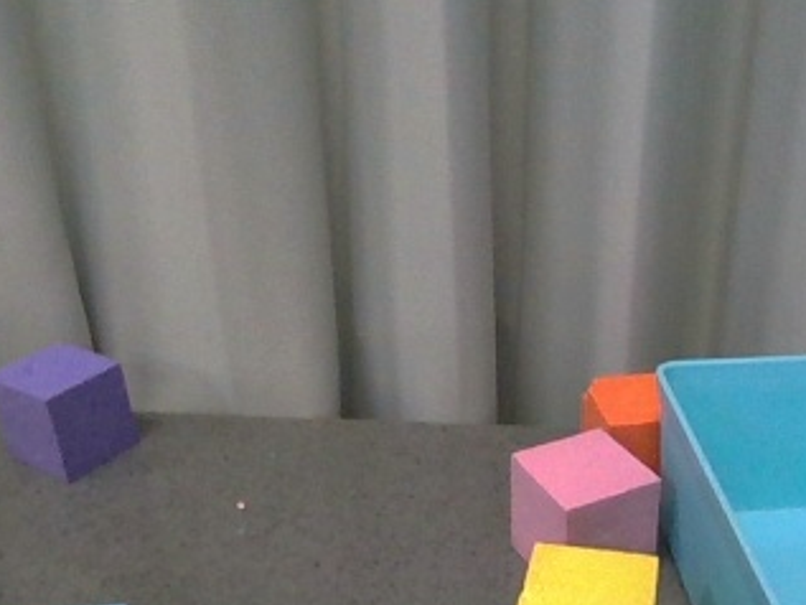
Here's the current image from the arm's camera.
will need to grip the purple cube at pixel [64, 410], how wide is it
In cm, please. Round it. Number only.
8
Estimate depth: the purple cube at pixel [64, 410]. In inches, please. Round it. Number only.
25
